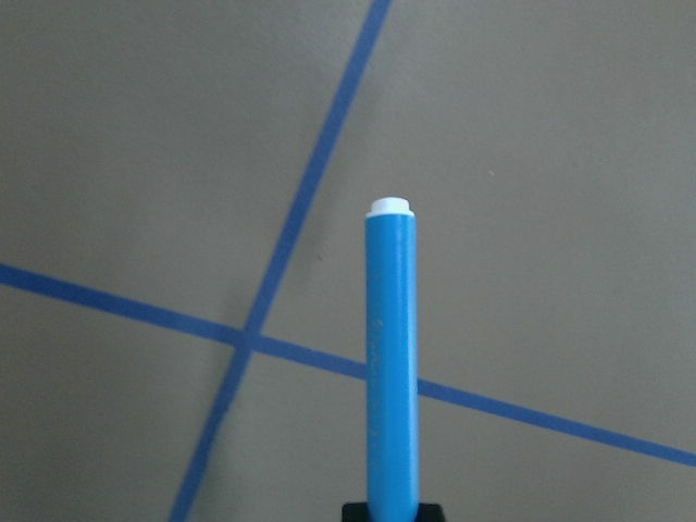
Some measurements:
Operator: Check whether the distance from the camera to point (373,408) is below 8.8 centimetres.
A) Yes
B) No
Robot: B)
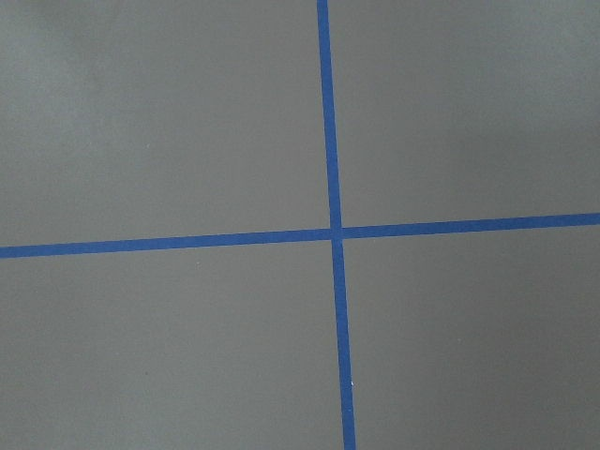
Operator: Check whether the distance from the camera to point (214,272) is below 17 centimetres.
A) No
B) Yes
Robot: A)
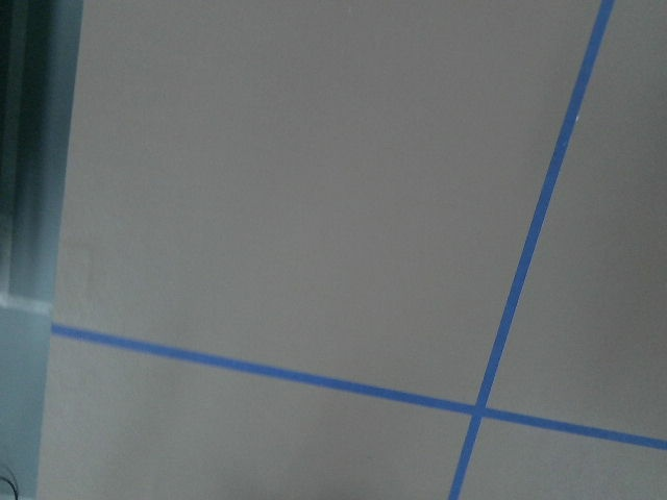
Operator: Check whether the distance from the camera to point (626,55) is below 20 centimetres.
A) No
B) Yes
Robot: A)
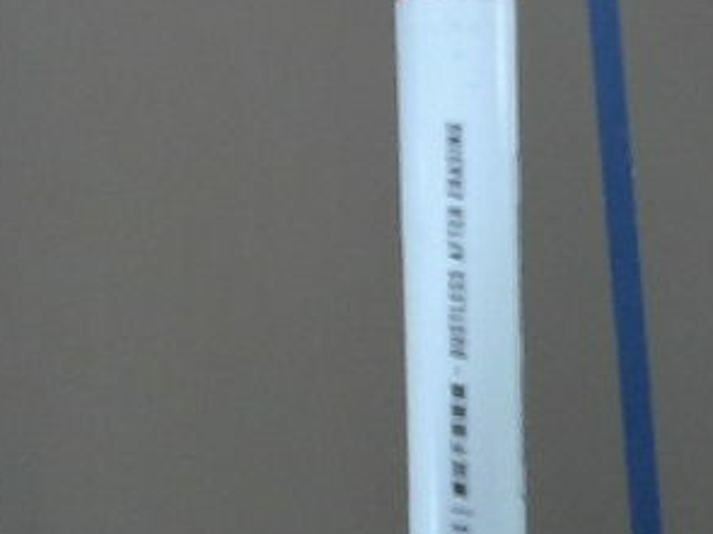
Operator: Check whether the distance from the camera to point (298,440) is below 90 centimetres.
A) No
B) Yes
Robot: B)
